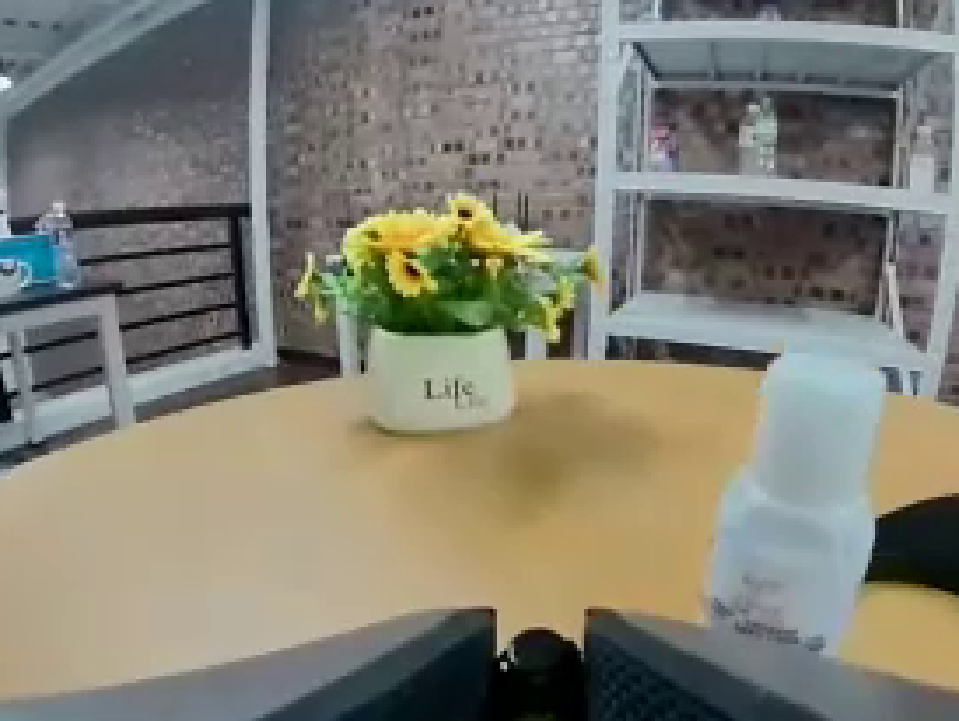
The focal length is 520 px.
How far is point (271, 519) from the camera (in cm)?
28.7
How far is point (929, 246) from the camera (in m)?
1.72
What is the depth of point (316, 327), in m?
3.03
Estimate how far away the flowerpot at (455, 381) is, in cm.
42.1
